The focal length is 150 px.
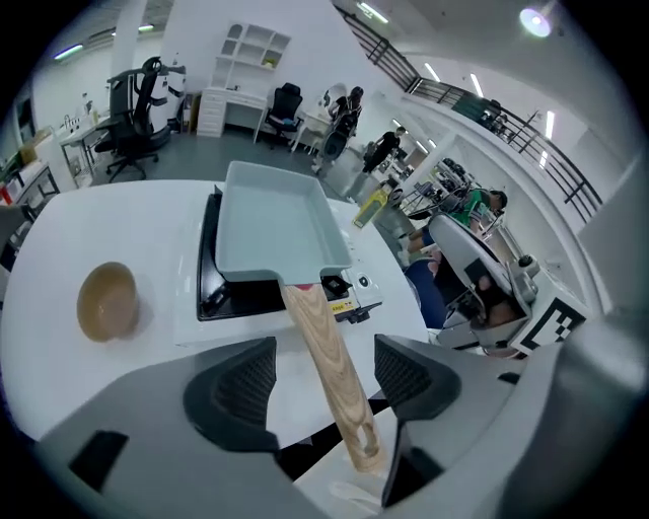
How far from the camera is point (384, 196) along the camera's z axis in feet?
1.466

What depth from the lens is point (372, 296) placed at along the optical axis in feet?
0.951

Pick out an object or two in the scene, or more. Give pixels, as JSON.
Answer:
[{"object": "black portable stove", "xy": [237, 297]}]

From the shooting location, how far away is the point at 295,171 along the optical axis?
2.187 metres
